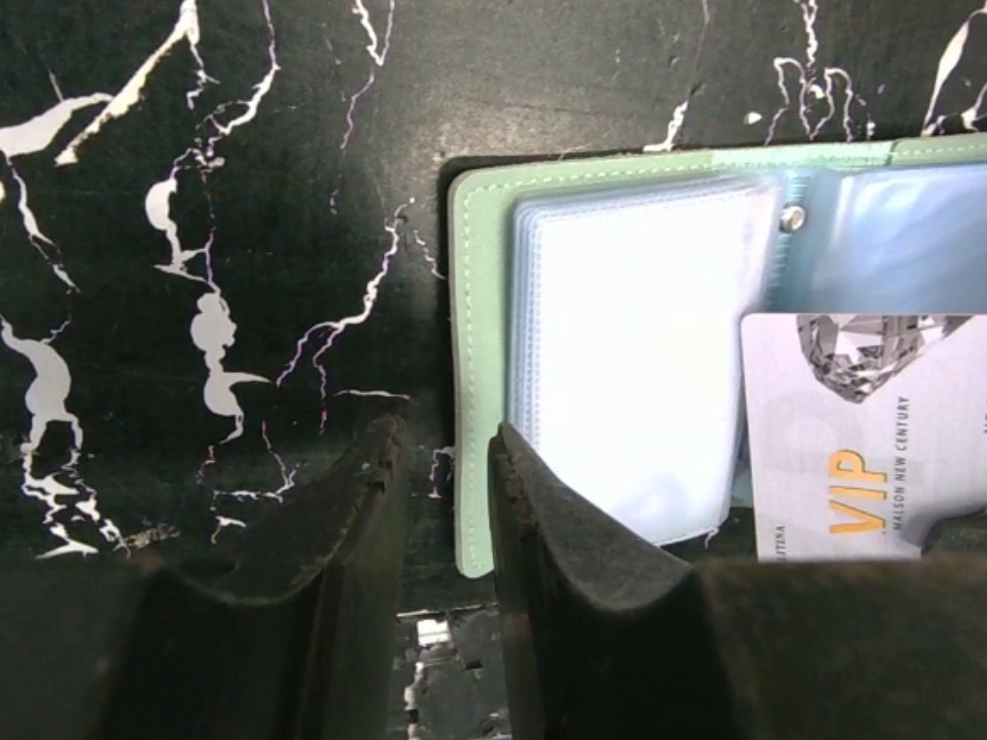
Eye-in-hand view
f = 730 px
Moving the card holder located at (640, 258) over to the VIP credit card located at (884, 393) requires a horizontal shift in the frame to the right.
Vertical direction of the VIP credit card located at (884, 393) from the card holder located at (640, 258) in the frame: down
